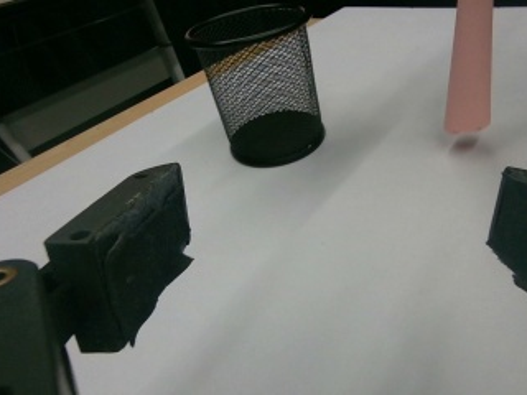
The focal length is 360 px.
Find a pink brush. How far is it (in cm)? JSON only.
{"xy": [468, 107], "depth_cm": 22.4}
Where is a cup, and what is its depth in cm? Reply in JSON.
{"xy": [249, 43], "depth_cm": 22.3}
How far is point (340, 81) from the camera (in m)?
0.392
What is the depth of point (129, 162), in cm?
33.0
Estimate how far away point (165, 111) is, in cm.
40.6
